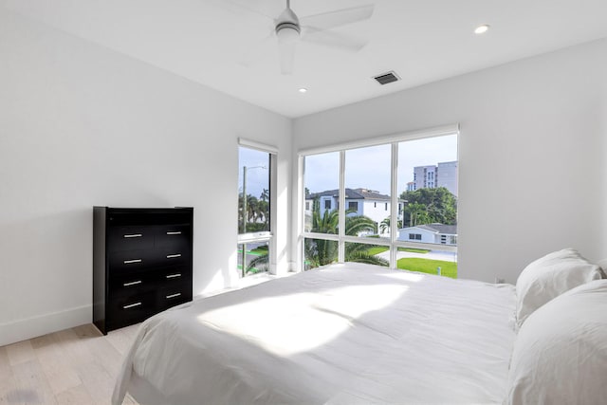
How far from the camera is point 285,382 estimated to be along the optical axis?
0.85 metres

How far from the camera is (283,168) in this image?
4.55 meters

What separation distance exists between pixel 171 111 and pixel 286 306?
2.77 metres

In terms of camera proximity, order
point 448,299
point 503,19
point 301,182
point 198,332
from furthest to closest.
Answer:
point 301,182, point 503,19, point 448,299, point 198,332

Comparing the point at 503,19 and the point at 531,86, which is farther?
the point at 531,86

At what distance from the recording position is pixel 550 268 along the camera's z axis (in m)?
1.36

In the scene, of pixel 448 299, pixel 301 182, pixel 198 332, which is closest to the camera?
pixel 198 332

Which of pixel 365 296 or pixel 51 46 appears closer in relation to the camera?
pixel 365 296

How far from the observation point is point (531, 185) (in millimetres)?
2688

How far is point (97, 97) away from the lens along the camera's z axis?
2.63 metres

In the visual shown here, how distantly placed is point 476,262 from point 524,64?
2.08 m

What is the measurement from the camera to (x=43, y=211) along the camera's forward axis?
234cm

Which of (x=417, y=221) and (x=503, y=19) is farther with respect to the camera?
(x=417, y=221)

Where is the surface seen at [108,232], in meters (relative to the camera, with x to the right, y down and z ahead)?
(-1.71, 0.27, 2.39)

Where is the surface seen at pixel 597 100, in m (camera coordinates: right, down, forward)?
(2.59, -0.90, 2.39)

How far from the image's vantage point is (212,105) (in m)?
3.56

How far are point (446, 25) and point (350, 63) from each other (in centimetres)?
92

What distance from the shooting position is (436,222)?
3324 mm

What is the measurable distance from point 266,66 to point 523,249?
324 cm

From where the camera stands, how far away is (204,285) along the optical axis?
3.46 m

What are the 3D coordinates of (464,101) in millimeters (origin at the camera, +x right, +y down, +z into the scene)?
(1816, -1147, 3072)

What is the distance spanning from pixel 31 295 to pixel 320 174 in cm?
363

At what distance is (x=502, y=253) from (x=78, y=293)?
13.7ft
